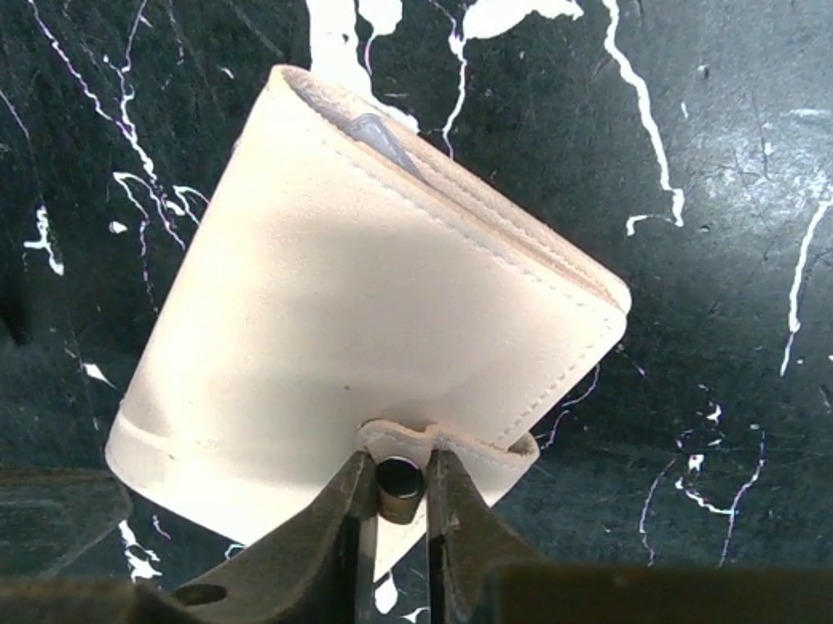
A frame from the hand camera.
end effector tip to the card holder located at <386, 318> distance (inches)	1.3
